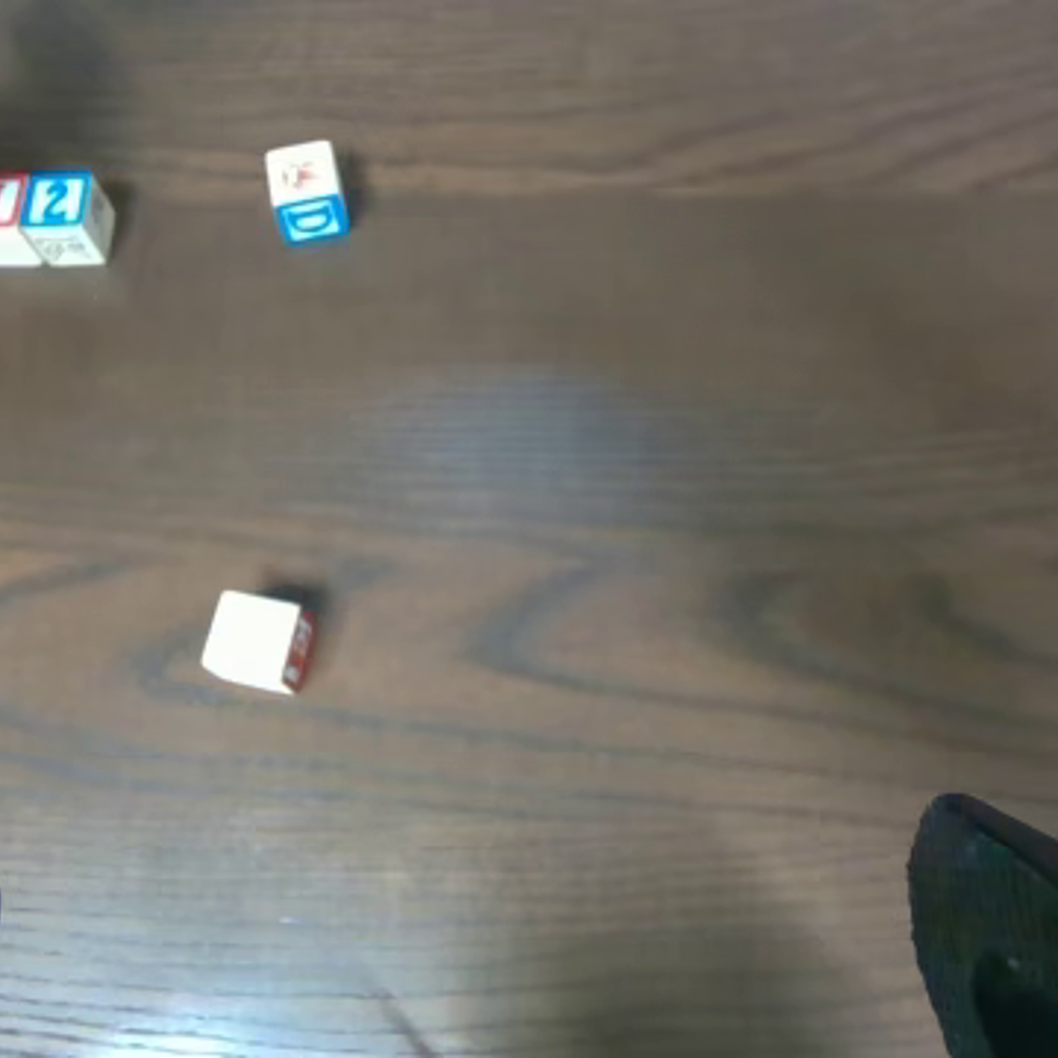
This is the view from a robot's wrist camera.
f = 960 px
Do you know how wide the cube at (257, 650) is? A rough figure will do. Answer: 0.04 m
